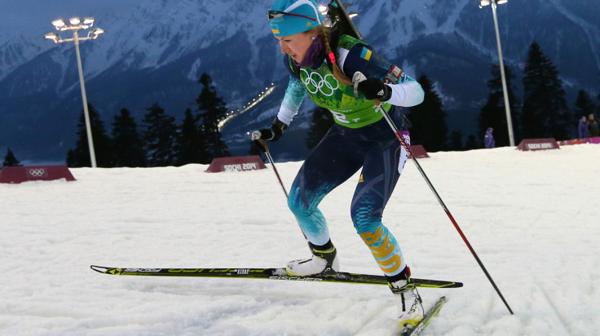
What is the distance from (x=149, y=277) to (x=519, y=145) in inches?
617

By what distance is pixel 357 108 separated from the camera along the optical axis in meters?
3.32

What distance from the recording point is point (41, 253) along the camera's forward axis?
5.23m

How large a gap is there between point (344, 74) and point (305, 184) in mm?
875

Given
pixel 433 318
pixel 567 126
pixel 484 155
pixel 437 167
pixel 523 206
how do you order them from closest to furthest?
1. pixel 433 318
2. pixel 523 206
3. pixel 437 167
4. pixel 484 155
5. pixel 567 126

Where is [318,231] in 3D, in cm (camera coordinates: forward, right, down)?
(369, 14, 47)

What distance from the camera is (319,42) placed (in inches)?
123

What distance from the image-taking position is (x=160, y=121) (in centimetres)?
4511

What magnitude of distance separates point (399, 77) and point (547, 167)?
35.2ft

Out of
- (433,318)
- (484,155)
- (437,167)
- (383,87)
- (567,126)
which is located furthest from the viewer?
(567,126)

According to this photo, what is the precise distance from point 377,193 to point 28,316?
2.45 metres

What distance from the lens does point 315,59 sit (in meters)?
3.16

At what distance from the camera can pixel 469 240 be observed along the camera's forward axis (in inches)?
226

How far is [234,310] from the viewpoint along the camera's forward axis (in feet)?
11.7

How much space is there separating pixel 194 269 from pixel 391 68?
7.46 feet

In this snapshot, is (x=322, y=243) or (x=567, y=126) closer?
(x=322, y=243)

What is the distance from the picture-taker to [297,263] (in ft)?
12.6

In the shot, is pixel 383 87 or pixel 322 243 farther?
pixel 322 243

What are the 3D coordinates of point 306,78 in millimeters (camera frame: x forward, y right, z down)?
(3357, 42, -607)

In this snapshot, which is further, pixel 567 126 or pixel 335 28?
pixel 567 126

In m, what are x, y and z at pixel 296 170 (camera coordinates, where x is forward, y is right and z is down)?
(13.82, -0.10, 0.06)

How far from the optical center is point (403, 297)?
317 centimetres

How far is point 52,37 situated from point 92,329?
62.6ft
